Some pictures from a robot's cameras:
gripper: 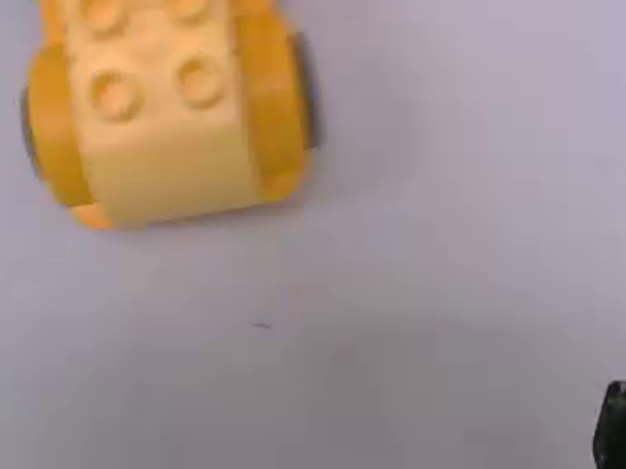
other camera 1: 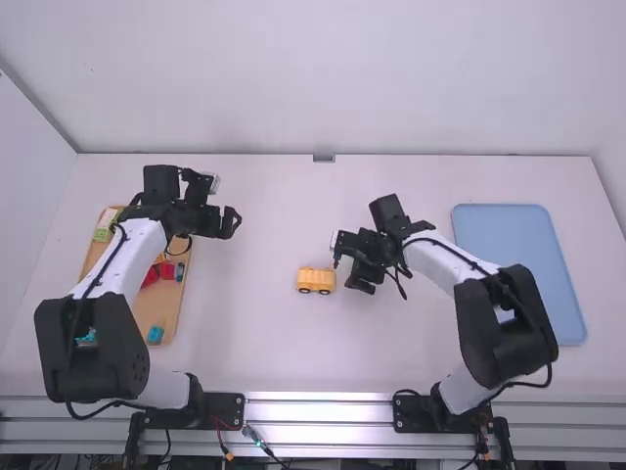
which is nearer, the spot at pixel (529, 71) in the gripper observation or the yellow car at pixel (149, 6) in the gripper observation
The yellow car at pixel (149, 6) in the gripper observation

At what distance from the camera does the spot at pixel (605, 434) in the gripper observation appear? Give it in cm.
Roughly 9.7 cm

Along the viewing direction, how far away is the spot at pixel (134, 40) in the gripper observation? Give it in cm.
Roughly 11.9 cm

